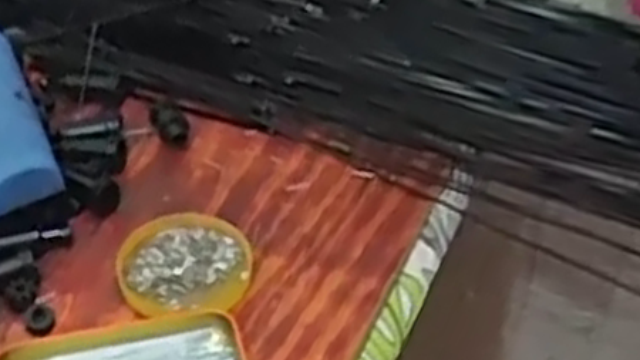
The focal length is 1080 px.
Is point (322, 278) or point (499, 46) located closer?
point (322, 278)

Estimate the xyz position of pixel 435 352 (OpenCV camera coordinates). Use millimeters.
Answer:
(136, 204, 1299)

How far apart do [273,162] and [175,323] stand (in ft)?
0.544

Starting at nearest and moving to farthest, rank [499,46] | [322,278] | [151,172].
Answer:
[322,278]
[151,172]
[499,46]

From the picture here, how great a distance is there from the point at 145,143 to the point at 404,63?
0.203 m

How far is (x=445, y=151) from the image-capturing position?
0.789 metres

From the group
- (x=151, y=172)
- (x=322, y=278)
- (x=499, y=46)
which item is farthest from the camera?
(x=499, y=46)

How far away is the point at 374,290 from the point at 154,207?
6.60 inches

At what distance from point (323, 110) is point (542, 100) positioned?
0.517 ft

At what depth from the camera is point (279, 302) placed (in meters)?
0.672

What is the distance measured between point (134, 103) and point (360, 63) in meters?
0.172

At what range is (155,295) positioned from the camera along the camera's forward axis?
66.7 cm

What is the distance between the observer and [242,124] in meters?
0.804

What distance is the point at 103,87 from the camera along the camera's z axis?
82.0 cm

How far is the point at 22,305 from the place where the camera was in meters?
0.659

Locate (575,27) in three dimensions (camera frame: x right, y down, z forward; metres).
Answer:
(0.202, -0.121, 0.919)

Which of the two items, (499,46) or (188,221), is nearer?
(188,221)

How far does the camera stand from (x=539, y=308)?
3.943ft

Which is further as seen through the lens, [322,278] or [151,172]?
[151,172]

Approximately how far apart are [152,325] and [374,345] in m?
0.140

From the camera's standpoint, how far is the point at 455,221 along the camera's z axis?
0.764 metres

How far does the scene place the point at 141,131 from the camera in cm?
79.4

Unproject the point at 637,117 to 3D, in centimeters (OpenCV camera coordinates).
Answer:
(22.0, -4.2, 80.5)
